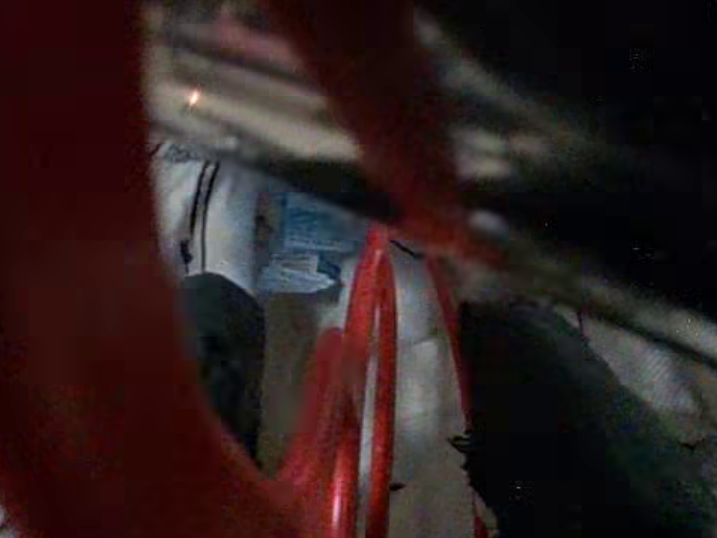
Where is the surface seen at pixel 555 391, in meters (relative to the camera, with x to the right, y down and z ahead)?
(0.022, 0.014, 0.070)

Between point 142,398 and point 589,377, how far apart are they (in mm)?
50

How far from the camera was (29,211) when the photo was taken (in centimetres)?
6.5

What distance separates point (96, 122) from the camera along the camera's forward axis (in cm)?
7.2

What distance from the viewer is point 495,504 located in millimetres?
79

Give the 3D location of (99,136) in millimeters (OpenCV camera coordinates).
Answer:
(-32, -16, 72)

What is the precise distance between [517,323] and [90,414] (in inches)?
2.04

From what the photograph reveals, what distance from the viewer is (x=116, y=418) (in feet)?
0.206

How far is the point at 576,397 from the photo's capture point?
6.8 cm

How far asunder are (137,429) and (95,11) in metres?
0.051

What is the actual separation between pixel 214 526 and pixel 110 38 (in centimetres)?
6.0

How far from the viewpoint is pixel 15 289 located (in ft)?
0.196

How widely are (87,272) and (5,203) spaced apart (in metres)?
0.011

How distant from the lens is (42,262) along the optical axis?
64mm

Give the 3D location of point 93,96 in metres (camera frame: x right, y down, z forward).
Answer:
(-0.033, -0.021, 0.072)

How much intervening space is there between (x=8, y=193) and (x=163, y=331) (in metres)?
0.023

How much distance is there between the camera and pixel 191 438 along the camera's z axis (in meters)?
0.068

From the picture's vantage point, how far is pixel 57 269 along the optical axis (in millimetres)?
65
